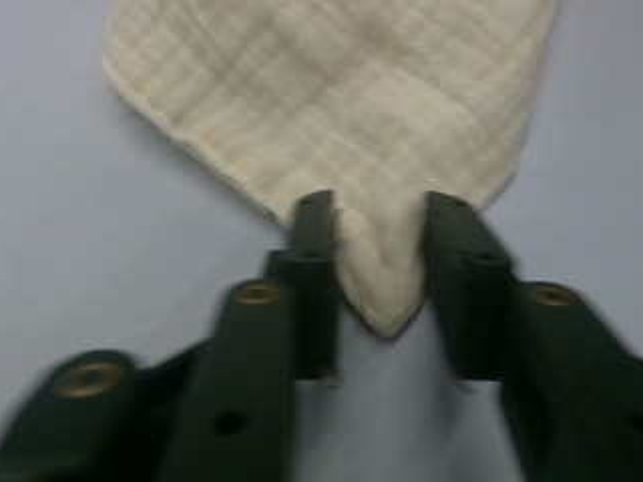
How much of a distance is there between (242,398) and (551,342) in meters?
0.043

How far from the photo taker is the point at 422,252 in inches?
3.90

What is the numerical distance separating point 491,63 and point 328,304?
9.2 cm

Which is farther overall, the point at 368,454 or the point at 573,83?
the point at 573,83

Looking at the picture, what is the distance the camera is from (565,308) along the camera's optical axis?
2.63 inches

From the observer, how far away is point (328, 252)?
80mm

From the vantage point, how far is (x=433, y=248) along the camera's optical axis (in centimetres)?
9.3

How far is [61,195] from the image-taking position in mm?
125

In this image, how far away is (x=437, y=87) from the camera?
121 millimetres

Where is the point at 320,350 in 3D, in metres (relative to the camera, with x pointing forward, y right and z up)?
(0.080, 0.000, -0.020)

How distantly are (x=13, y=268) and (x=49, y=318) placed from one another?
1.8cm

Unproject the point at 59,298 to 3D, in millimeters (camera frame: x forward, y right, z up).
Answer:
(114, -66, -14)

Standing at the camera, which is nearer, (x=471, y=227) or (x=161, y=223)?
(x=471, y=227)

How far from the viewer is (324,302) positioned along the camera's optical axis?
0.078 m

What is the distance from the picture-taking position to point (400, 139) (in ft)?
0.364

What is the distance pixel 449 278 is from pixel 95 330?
0.086m

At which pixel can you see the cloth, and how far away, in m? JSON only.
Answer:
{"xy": [348, 99], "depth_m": 0.121}

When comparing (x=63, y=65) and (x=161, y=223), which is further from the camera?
(x=63, y=65)
